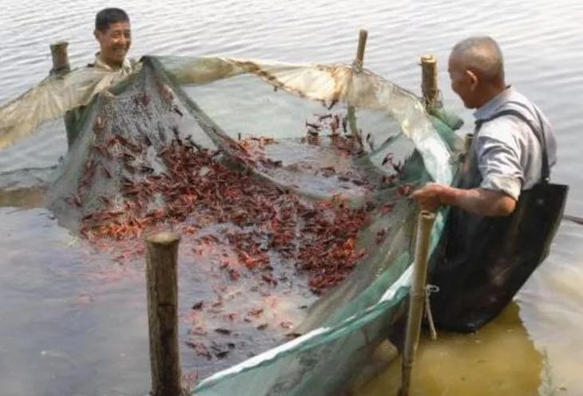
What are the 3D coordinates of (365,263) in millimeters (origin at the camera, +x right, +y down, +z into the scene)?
(519, 463, 5031)

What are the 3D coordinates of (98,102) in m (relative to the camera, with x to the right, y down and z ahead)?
(-1.82, -0.90, 6.78)

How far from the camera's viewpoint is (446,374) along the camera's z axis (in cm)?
470

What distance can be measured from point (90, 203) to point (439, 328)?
11.3 ft

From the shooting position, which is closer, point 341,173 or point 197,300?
point 197,300

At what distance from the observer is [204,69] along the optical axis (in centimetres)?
692

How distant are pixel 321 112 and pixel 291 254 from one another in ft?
8.43

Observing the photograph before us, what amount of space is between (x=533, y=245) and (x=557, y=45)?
28.1ft

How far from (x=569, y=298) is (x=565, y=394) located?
1245 mm

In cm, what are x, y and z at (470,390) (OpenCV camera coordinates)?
(114, 122, 455)

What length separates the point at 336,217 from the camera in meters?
6.27

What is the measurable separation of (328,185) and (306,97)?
0.96m

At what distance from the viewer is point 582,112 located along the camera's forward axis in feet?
30.4

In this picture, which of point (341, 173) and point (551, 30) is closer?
point (341, 173)

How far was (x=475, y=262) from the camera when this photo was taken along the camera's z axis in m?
4.57

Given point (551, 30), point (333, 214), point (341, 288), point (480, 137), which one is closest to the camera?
point (480, 137)

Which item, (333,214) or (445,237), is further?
(333,214)

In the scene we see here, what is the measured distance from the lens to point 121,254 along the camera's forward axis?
20.8 ft

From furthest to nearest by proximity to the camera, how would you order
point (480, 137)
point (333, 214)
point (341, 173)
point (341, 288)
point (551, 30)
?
point (551, 30)
point (341, 173)
point (333, 214)
point (341, 288)
point (480, 137)

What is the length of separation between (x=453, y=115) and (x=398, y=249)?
2.16m

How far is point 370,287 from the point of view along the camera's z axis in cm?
412

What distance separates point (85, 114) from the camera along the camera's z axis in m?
6.98

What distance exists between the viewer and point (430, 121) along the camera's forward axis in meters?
5.68
